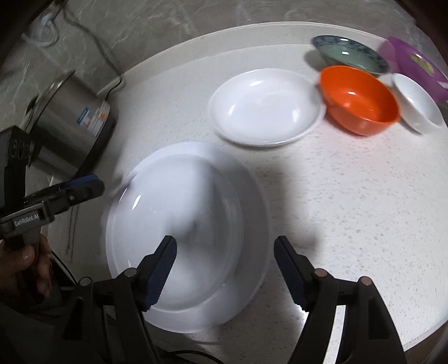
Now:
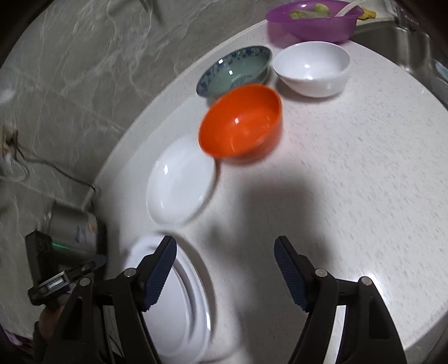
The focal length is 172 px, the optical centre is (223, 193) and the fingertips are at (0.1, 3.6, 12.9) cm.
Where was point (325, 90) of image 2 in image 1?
[414, 124]
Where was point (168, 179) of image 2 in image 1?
[247, 95]
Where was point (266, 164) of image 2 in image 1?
[360, 144]
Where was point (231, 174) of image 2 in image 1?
[328, 130]
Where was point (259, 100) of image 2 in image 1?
[372, 92]
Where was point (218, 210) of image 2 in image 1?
[305, 155]
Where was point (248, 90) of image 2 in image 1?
[368, 79]
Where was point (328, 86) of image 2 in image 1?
[418, 123]
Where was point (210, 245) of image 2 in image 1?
[280, 185]
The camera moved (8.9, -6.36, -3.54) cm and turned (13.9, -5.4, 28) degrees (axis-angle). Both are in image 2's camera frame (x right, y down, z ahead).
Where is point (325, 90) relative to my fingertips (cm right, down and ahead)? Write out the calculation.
Match in image 1: (414, 124)
Lens distortion: too large to triangulate
Estimated depth: about 14.8 cm
Right of the camera: about 11.9 cm
Down from the camera: about -12.1 cm
From the fingertips = (right, down, depth) - fingertips = (11.9, -12.1, 14.8) - (0.1, 3.6, 12.9) = (11.8, -15.7, 1.9) cm
Between the fingers? no
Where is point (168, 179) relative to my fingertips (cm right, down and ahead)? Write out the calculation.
Match in image 1: (247, 95)
Lens distortion: noticeable, but triangulation still works here
With the camera's turn undone = (247, 95) rotated by (-13.9, 5.4, -28) degrees = (225, 139)
Shift in x = 225 - 168 = 57 px
Pixels from centre = 225 - 223 = 2 px
Depth = (focal length * move right - pixels from centre * move ahead) / shift = (172 * 8.9 - 2 * (-3.54)) / 57 = (1530.8 - (-7.08)) / 57 = 1537.88 / 57 = 27.0 cm
Right of the camera: about -9.1 cm
Down from the camera: about -2.2 cm
From the fingertips = (right, down, depth) - fingertips = (-9.1, -2.2, 27.0) - (0.1, 3.6, 12.9) = (-9.2, -5.8, 14.1) cm
Between the fingers? no
